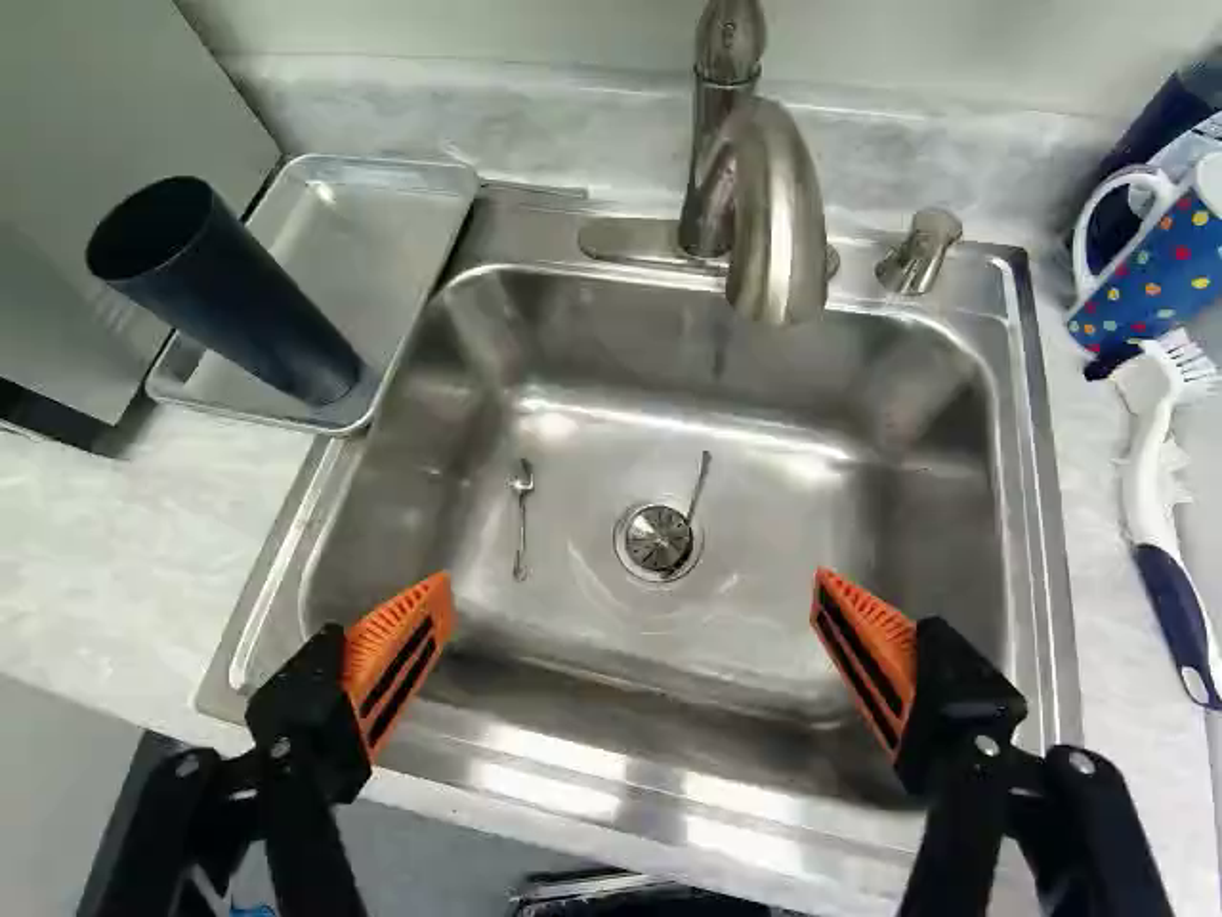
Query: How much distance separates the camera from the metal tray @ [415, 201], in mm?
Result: Somewhere near 504 millimeters.
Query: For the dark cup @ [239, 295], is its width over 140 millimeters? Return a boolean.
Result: False
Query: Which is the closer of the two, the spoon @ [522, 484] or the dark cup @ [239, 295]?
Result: the dark cup
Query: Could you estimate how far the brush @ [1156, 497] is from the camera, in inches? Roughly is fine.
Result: Approximately 13 inches.
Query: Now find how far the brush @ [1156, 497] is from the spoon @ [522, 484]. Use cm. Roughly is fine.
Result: approx 60 centimeters
